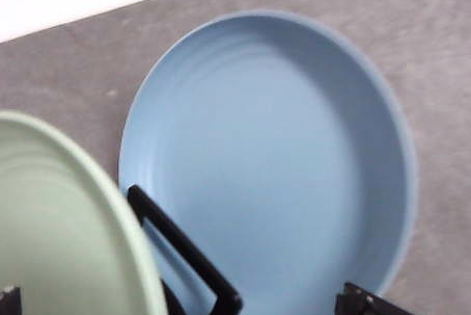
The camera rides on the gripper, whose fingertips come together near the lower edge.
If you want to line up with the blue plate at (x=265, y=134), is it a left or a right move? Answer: Right
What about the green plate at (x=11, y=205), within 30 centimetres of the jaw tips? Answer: Yes
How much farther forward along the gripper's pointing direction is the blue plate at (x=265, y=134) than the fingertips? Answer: 18.2 centimetres
